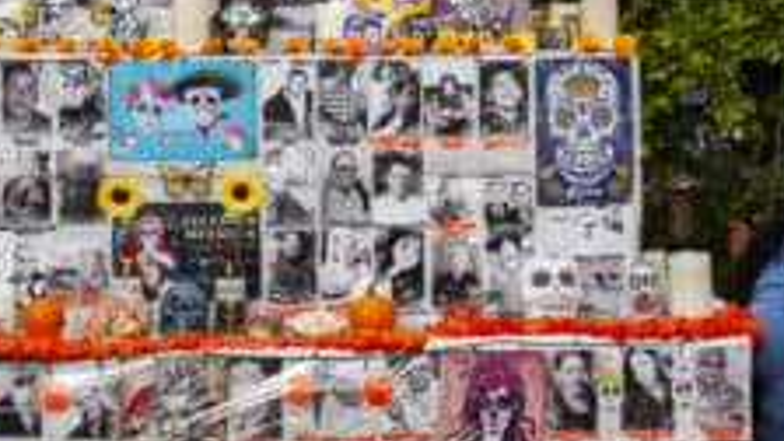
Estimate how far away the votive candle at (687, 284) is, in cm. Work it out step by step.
Endpoints: (690, 250), (690, 317)
Physical size ~ 18.8 cm
Size in pixels = 317 - 250 = 67 px
Focal length ~ 1540 px
Distance = focal length * physical size / size in pixels = 1540 * 18.8 / 67 = 432.1 cm
